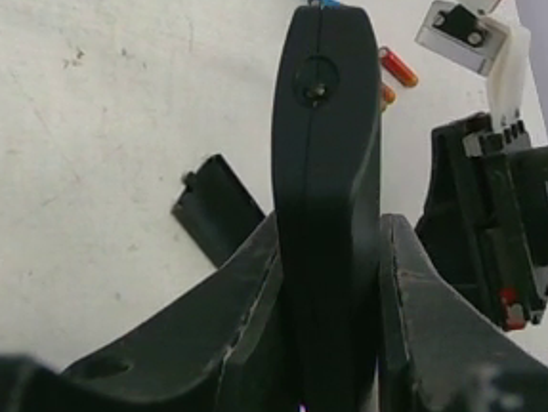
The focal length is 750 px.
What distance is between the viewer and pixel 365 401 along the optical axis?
0.125m

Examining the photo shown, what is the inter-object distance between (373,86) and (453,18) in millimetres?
262

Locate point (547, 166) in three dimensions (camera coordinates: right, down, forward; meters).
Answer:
(0.122, -0.017, 0.325)

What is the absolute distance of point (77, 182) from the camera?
0.933 ft

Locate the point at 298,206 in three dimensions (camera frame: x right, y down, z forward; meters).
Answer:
(0.003, 0.000, 0.088)

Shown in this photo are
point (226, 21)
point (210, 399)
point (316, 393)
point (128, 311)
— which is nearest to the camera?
point (210, 399)

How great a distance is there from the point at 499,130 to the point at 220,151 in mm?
129

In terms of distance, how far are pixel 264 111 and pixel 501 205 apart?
131 millimetres

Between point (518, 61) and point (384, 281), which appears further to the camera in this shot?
point (518, 61)

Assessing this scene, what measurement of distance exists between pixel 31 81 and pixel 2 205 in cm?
4.8

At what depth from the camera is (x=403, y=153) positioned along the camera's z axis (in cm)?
50.2

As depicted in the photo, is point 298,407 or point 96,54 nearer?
point 298,407

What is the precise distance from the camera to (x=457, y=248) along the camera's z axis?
353mm

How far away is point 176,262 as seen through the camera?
0.316m

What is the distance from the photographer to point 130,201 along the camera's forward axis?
30.3 centimetres

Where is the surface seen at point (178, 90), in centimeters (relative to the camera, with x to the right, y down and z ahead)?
(-4.2, -5.2, 33.8)

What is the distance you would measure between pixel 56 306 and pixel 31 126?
0.063 metres

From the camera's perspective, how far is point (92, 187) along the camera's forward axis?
0.950 feet

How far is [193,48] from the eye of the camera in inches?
13.89

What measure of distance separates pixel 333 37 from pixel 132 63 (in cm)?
23.4

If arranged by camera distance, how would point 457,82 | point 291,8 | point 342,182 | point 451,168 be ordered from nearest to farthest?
point 342,182 < point 451,168 < point 291,8 < point 457,82

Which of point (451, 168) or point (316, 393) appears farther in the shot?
point (451, 168)

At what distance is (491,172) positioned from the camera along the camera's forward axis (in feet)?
1.062
